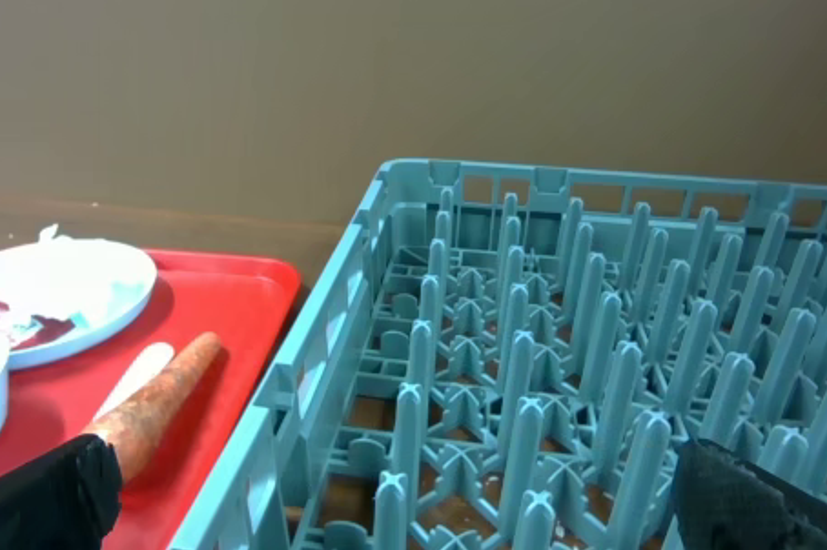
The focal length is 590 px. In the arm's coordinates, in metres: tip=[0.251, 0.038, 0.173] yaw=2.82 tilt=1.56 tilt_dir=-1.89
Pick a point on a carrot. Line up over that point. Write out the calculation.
Carrot: pixel (153, 401)
Going straight down, the gripper lands: below the image
Error right in the image: about -0.135 m
Error up in the image: about 0.197 m
Image right, in the arm's axes = (cos(yaw), sin(yaw)) = (cos(2.82), sin(2.82)) = (-0.949, 0.316)
Image up, in the arm's axes = (-sin(yaw), cos(yaw)) = (-0.316, -0.949)
Move = error right * image right + error up * image up = -0.135 * (-0.949, 0.316) + 0.197 * (-0.316, -0.949) = (0.066, -0.230) m
Goal = tip + move = (0.251, 0.038) + (0.066, -0.230) = (0.317, -0.192) m
Length of the move = sqrt(0.066^2 + (-0.230)^2) = 0.239 m
Already lined up (within 0.02 m)? 0.239 >= 0.02, so no
